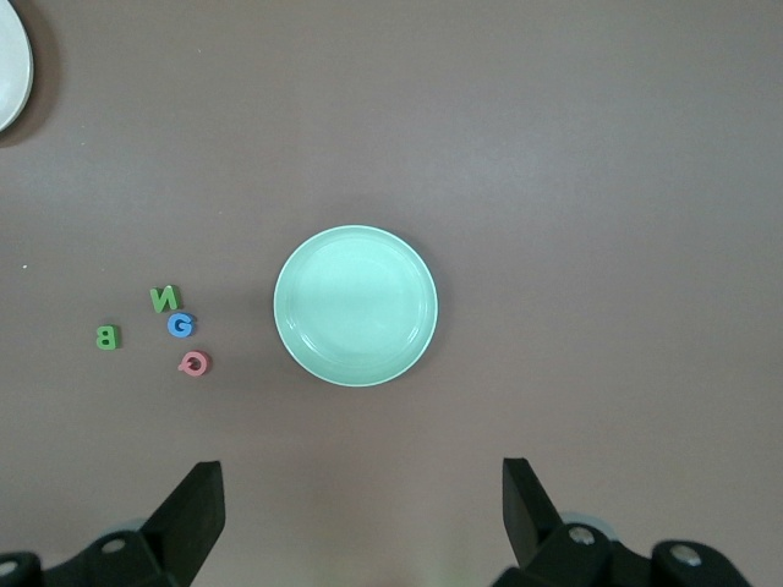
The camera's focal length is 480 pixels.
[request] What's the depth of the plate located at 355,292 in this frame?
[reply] ~59.1 centimetres
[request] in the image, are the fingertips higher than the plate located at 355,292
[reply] No
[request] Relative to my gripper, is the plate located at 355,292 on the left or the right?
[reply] Left
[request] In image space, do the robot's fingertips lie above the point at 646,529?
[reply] Yes
